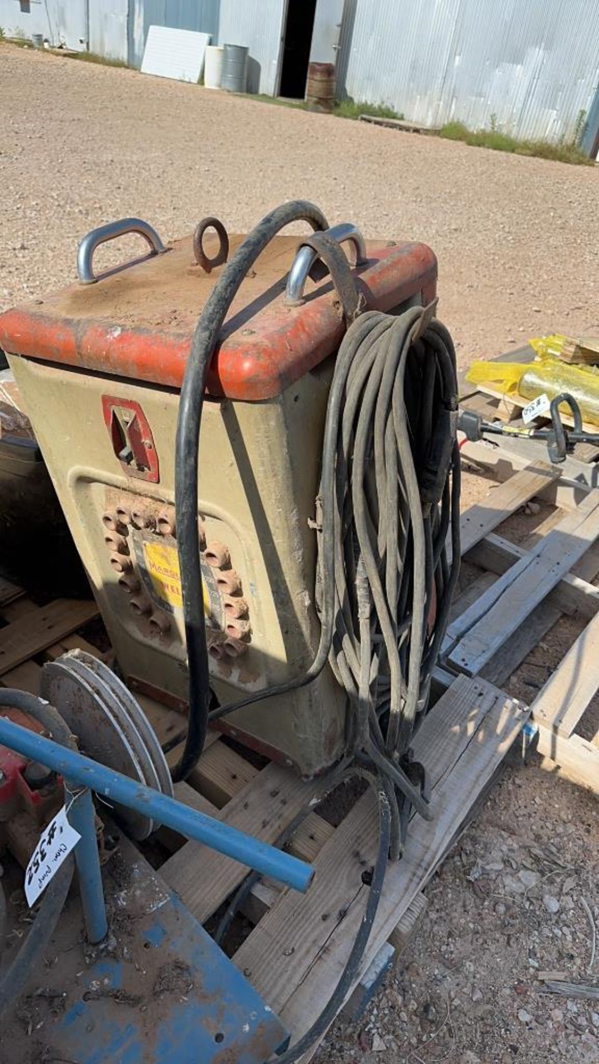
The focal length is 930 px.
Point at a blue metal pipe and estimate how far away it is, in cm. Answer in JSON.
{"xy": [86, 860], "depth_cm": 97.3}
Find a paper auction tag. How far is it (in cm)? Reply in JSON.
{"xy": [49, 854], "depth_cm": 93.9}
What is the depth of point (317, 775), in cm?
134.0
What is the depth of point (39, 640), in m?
1.590
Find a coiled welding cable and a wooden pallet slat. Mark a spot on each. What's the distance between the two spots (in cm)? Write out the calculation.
Coiled welding cable: at (391, 533), depth ≈ 109.4 cm
Wooden pallet slat: at (403, 878), depth ≈ 124.5 cm
Gap in the image plane ≈ 46.4 cm
Depth gap = 124.5 - 109.4 = 15.1 cm
Total distance = sqrt(gap in the image plane^2 + depth gap^2) = sqrt(46.4^2 + 15.1^2) = 48.8 cm
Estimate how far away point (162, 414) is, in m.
1.059
